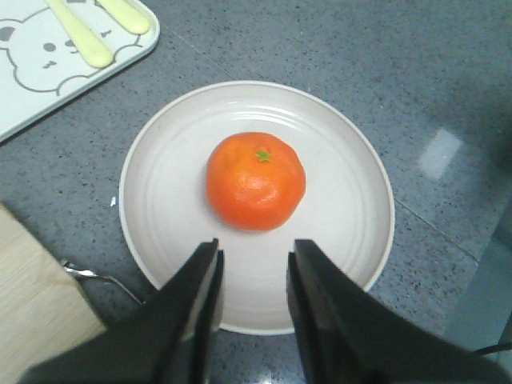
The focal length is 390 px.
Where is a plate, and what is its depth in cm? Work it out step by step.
Location: (159, 232)
Opposite edges: (140, 269), (366, 140)
Apparent span = √((366 − 140)² + (269 − 140)²) = 260 px
True span ≈ 19.7 cm
Distance from the camera = focal length × true span ÷ apparent span = 390 × 19.7 ÷ 260 = 29.6 cm
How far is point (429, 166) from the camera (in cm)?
35.0
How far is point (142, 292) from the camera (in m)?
0.263
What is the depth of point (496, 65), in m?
0.426
